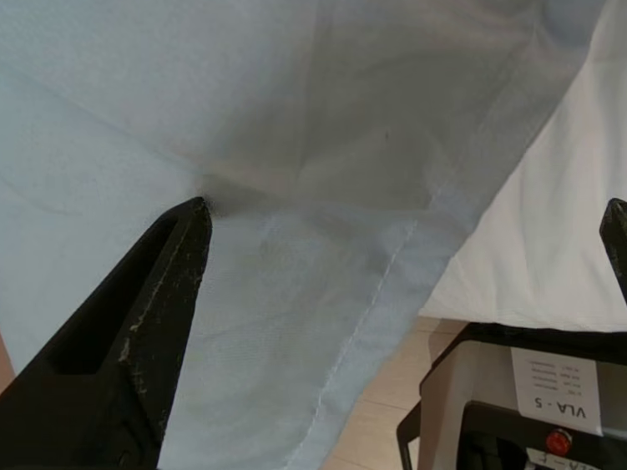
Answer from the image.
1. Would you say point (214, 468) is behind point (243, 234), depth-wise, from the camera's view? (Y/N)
Y
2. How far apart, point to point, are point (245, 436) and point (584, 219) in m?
0.16 m
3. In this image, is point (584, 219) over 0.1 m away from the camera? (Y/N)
Y
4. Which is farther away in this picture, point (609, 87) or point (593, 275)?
Point (593, 275)
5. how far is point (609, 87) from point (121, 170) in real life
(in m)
0.17 m
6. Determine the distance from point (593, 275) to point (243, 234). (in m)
0.16 m
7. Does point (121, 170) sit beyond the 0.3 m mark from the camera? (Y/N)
N
